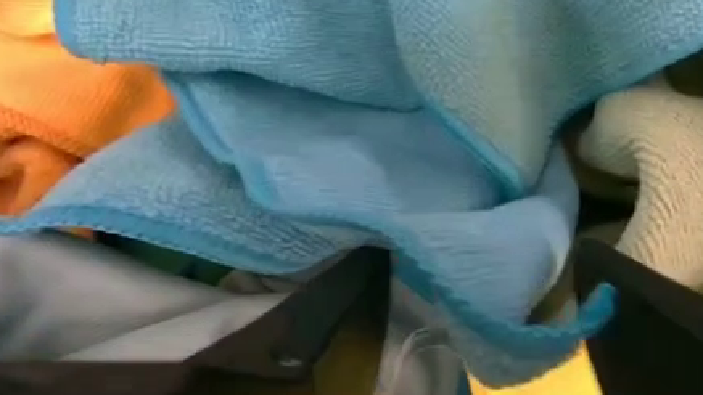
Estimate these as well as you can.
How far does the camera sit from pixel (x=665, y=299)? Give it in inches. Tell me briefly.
It's about 2.7 inches away.
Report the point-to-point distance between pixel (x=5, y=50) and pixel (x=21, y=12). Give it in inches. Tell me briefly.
My estimate is 0.8 inches.
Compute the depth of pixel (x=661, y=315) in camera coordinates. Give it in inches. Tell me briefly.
2.6 inches or so.
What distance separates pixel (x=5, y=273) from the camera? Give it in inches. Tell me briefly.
Estimated at 5.0 inches.
